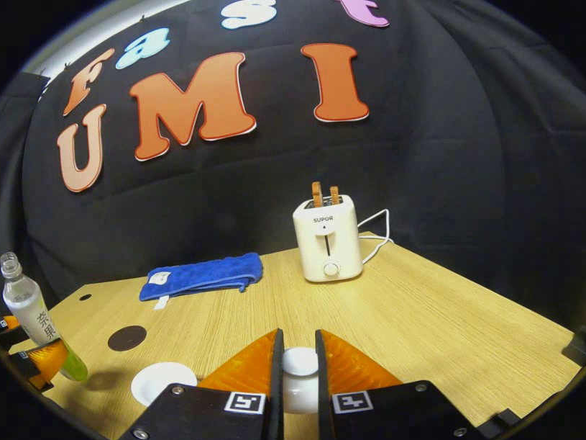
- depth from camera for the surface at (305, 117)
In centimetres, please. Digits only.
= 59.0
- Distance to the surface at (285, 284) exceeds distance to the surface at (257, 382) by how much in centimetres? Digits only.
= 40.0
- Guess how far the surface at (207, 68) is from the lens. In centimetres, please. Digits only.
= 51.4
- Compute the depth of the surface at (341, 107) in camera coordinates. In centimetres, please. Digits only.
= 58.6
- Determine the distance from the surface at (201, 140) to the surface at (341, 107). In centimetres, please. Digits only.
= 41.2
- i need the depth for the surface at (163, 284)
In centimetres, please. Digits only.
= 52.4
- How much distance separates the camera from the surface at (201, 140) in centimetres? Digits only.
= 57.8
